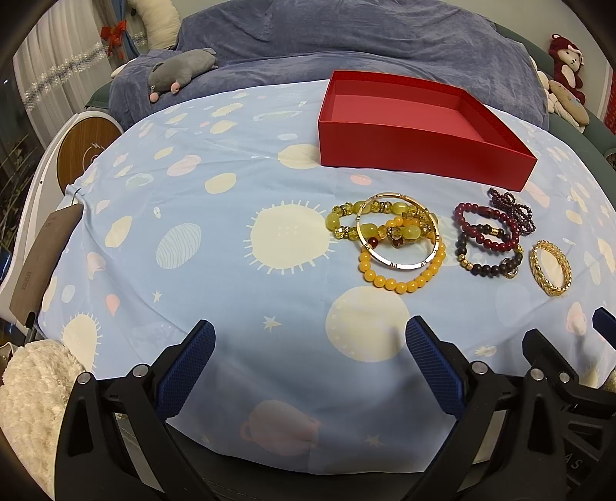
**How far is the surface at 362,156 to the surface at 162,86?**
Around 115.4 centimeters.

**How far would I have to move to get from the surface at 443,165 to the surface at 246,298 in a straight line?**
Looks like 21.1 centimeters.

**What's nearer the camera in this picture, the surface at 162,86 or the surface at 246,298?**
The nearer one is the surface at 246,298.

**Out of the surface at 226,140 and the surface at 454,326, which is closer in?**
The surface at 454,326, by the look of it.

